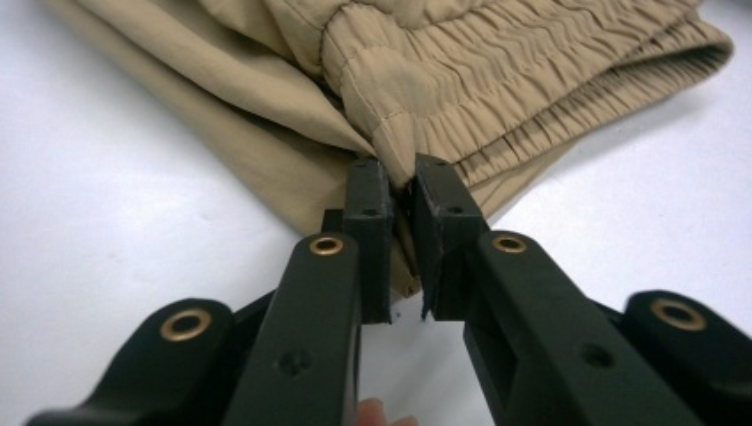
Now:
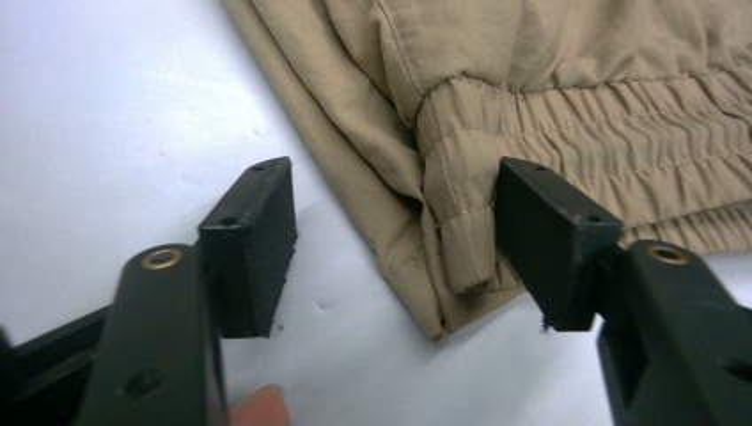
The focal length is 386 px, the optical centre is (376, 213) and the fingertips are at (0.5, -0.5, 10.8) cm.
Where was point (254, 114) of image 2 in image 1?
[200, 198]
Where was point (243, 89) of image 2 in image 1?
[189, 174]
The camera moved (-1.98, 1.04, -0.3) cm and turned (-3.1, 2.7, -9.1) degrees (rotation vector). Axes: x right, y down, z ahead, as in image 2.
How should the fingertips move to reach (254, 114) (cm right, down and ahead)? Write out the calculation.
In image 1: (200, 198)
Lens distortion: small
Corrected for the turn = (200, 198) rotated by (3.1, -2.7, 9.1) degrees = (183, 147)
Parallax in x = 183 - 254 = -71 px
Pixels from centre = 183 - 376 = -193 px
Depth = (focal length * move right - pixels from centre * move ahead) / parallax = (386 * (-1.98) - (-193) * (-0.3)) / (-71) = (-764.28 - 57.9) / (-71) = -822.18 / (-71) = 11.6 cm
Right of the camera = (x - centre x) * depth / focal length = (254 - 376) * 11.6 / 386 = -3.7 cm
Down from the camera = (y - centre y) * depth / focal length = (114 - 213) * 11.6 / 386 = -3.0 cm
From the fingertips = (right, down, depth) - fingertips = (-3.7, -3.0, 11.6) - (0.5, -0.5, 10.8) = (-4.2, -2.5, 0.8) cm
Is that point where the fingertips would close? no
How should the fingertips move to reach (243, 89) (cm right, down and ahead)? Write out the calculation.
In image 1: (189, 174)
Lens distortion: small
Corrected for the turn = (189, 174) rotated by (3.1, -2.7, 9.1) degrees = (175, 120)
Parallax in x = 175 - 243 = -68 px
Pixels from centre = 175 - 376 = -201 px
Depth = (focal length * move right - pixels from centre * move ahead) / parallax = (386 * (-1.98) - (-201) * (-0.3)) / (-68) = (-764.28 - 60.3) / (-68) = -824.58 / (-68) = 12.1 cm
Right of the camera = (x - centre x) * depth / focal length = (243 - 376) * 12.1 / 386 = -4.2 cm
Down from the camera = (y - centre y) * depth / focal length = (89 - 213) * 12.1 / 386 = -3.9 cm
From the fingertips = (right, down, depth) - fingertips = (-4.2, -3.9, 12.1) - (0.5, -0.5, 10.8) = (-4.7, -3.4, 1.3) cm
Is that point where the fingertips would close? no
